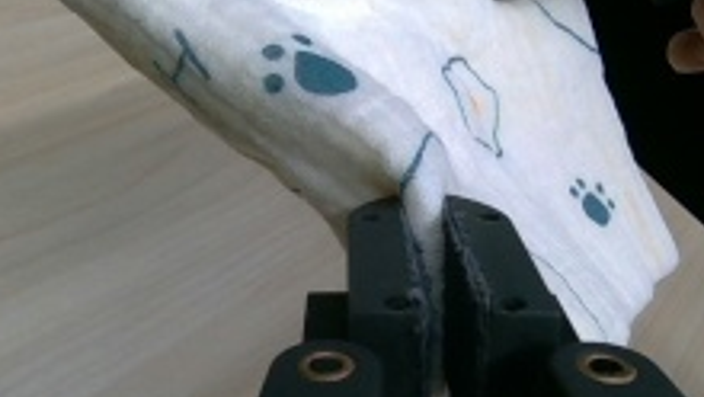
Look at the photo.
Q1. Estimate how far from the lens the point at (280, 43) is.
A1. 10.6 centimetres

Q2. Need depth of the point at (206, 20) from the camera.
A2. 10.2 centimetres

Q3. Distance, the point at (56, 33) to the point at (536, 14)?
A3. 28.0 centimetres

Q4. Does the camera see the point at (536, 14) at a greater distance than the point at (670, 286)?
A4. No

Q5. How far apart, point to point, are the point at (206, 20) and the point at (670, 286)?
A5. 42.4 centimetres

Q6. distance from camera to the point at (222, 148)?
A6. 37.1 centimetres

